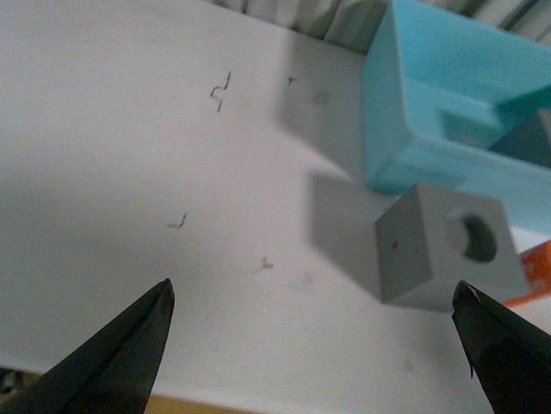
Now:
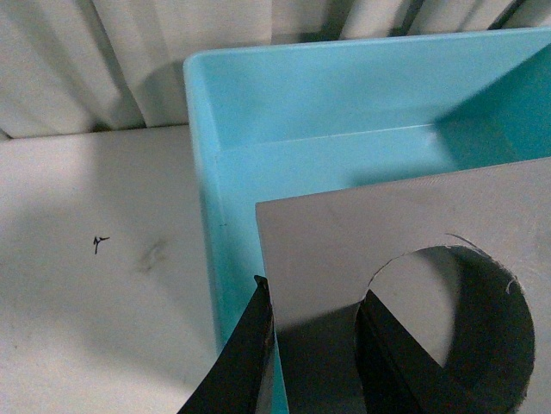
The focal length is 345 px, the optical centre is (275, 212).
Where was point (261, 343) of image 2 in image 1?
on the gripper
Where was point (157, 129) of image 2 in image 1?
[328, 43]
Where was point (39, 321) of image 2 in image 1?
[255, 101]
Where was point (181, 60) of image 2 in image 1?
[385, 1]
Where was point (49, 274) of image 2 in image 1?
[262, 83]
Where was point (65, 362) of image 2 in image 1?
[267, 123]
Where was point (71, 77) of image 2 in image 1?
out of view
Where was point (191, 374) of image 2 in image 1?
[333, 157]
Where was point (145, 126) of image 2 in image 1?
[322, 38]
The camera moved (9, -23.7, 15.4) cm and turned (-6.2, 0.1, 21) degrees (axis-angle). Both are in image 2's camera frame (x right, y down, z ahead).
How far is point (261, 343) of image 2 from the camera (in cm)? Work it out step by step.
In image 1: it moves with the camera, so can't triangulate
Depth ≈ 7.3 cm
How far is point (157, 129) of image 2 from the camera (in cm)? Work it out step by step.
In image 1: (328, 43)
Lens distortion: small
Without the rotation = (328, 43) rotated by (6.2, -0.1, -21) degrees = (256, -14)
Disparity in y = -14 - 129 = -143 px
Pixels from centre = -14 - 212 = -226 px
Depth = (focal length × move down - pixels from centre × move ahead) / disparity = (345 × (-23.7) - (-226) × 15.4) / (-143) = (-8176.5 - (-3480.4)) / (-143) = -4696.1 / (-143) = 32.8 cm
